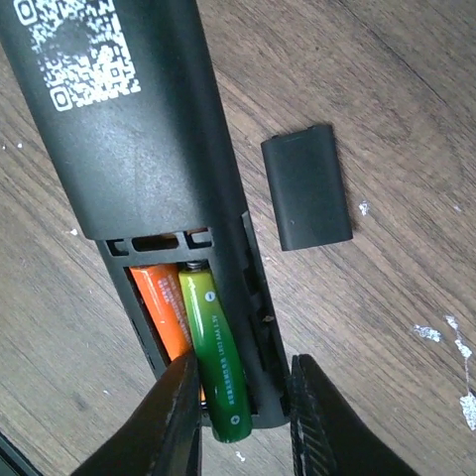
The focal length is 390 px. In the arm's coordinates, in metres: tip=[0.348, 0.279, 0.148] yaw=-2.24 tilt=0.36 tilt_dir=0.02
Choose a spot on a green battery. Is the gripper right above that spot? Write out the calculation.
Green battery: pixel (214, 347)
Going straight down, the gripper lands at: (260, 377)
Gap right in the image ~ -0.008 m
Gap up in the image ~ 0.012 m
Image right, in the arm's axes = (cos(yaw), sin(yaw)) = (cos(-2.24), sin(-2.24)) = (-0.620, -0.784)
Image up, in the arm's axes = (-sin(yaw), cos(yaw)) = (0.784, -0.620)
Move = gap right * image right + gap up * image up = -0.008 * (-0.620, -0.784) + 0.012 * (0.784, -0.620) = (0.014, -0.001) m
New position = tip + move = (0.348, 0.279) + (0.014, -0.001) = (0.362, 0.278) m
Length of the move = sqrt(0.014**2 + (-0.001)**2) = 0.014 m
Lined up (within 0.02 m)? 0.014 < 0.02, so yes
